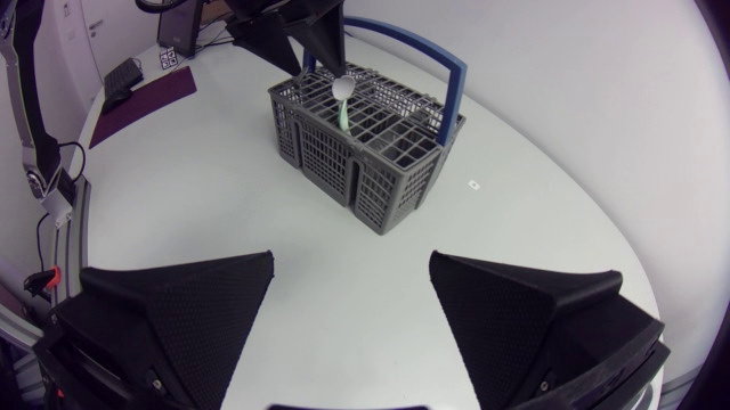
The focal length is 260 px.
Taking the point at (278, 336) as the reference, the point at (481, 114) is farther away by 12.3 in.
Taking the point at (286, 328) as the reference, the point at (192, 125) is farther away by 8.1 in.
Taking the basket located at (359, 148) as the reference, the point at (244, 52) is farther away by 18.2 in.
